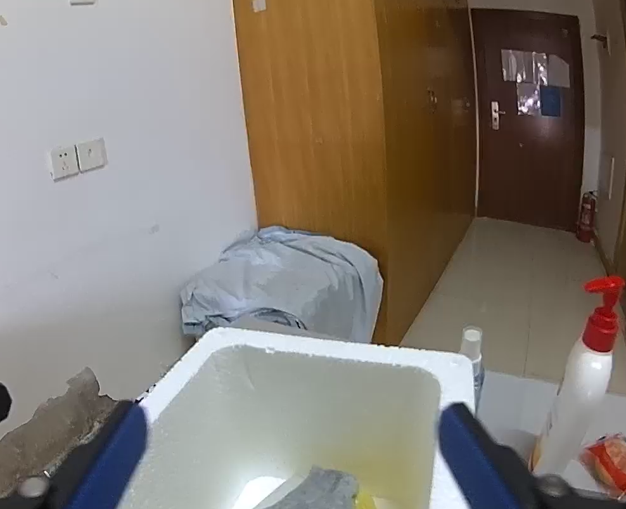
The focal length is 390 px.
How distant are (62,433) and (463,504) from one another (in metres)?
1.230

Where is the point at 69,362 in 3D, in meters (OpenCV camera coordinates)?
(-0.727, 0.308, 0.962)

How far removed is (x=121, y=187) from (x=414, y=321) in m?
1.511

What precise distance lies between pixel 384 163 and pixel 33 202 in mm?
1100

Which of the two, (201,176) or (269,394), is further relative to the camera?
(201,176)

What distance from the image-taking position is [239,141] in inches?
59.37

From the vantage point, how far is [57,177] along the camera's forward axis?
88.7 centimetres

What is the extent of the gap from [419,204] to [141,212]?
117.8cm

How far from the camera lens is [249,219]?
5.359ft

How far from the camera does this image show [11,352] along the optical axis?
0.794 metres

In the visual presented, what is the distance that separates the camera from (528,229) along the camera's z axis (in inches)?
125.55

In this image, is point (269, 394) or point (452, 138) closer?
point (269, 394)

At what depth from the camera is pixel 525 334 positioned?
5.687 ft

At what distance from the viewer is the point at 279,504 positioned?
22.0cm

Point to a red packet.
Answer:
(618, 465)

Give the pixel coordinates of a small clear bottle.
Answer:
(472,348)

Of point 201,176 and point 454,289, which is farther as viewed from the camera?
point 454,289

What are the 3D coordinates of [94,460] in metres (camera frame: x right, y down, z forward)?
(-0.049, 0.045, 0.067)

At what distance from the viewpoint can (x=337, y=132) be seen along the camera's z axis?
4.432ft
